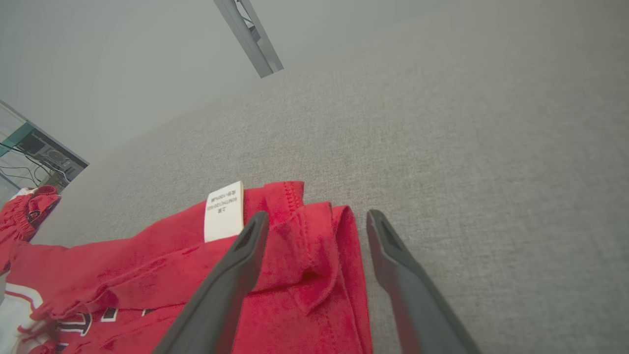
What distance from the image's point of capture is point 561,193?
104 mm

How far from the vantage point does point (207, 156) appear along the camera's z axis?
0.868ft

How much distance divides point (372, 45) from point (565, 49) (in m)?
0.176

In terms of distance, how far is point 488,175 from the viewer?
0.125 meters

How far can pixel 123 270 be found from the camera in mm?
167

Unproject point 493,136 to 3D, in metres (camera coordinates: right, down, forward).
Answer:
(0.103, -0.023, 0.138)

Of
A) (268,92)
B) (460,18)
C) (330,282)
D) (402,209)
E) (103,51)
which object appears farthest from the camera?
(103,51)

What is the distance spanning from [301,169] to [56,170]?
5.045 ft

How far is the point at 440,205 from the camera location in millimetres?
127

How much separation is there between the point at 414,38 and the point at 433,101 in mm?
120

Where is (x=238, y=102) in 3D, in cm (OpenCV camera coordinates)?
(-10.4, -10.2, 33.6)

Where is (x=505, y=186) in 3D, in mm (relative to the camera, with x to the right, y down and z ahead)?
(95, 5, 118)

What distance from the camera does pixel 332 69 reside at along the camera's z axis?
0.280 metres

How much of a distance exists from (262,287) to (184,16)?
71.0 cm

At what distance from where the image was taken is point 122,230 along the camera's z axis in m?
0.246

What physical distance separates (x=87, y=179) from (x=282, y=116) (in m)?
0.432

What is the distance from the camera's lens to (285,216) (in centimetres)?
13.1

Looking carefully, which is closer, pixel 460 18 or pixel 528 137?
pixel 528 137

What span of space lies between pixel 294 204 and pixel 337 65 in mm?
211

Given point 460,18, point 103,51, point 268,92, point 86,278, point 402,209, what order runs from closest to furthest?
point 402,209, point 86,278, point 460,18, point 268,92, point 103,51

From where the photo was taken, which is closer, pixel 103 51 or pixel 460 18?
pixel 460 18

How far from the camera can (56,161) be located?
1.096 metres
